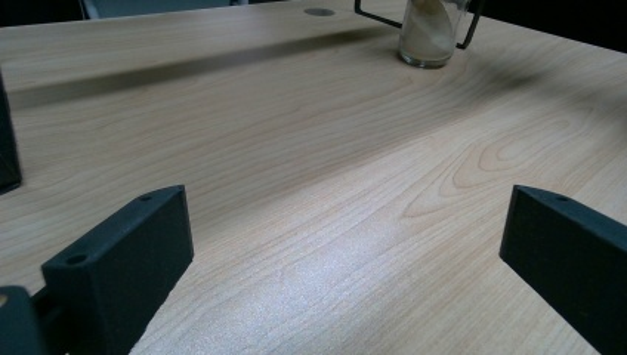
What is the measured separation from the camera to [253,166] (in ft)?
0.53

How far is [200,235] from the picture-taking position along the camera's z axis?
12.7 cm

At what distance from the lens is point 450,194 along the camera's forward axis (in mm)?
153

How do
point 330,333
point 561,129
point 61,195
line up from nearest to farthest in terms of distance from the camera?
1. point 330,333
2. point 61,195
3. point 561,129

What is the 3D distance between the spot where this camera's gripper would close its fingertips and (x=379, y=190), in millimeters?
45

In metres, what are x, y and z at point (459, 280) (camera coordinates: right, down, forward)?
(0.054, 0.038, 0.117)

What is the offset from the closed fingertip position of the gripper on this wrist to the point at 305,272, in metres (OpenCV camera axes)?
(-0.013, 0.028, 0.004)

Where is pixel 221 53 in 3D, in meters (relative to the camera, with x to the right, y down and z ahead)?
(-0.077, -0.105, 0.272)

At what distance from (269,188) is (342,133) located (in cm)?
6.2

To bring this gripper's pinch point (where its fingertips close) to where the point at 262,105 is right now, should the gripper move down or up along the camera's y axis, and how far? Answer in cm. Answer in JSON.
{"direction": "up", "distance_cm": 5.3}

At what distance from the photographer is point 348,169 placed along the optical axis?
16.2 centimetres

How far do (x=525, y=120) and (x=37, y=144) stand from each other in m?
0.29

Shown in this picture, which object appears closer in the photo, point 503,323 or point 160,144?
point 503,323

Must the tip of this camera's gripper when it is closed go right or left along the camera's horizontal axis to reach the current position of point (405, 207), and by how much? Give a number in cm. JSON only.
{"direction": "right", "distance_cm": 3.2}

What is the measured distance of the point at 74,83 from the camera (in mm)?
219

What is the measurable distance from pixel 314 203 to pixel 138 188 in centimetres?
8.1

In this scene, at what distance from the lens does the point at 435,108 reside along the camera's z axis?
217 mm

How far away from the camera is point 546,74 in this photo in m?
0.28

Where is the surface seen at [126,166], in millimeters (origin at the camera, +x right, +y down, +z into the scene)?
(-92, -5, 157)

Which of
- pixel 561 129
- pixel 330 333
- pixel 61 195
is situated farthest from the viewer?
pixel 561 129

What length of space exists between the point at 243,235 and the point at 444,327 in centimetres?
7.9

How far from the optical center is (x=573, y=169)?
0.17 meters

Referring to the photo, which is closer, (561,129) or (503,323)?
(503,323)

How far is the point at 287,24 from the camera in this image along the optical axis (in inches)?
13.61

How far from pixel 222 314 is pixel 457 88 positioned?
23.0 cm

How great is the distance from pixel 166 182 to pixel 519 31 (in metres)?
0.42

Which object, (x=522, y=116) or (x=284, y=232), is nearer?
(x=284, y=232)
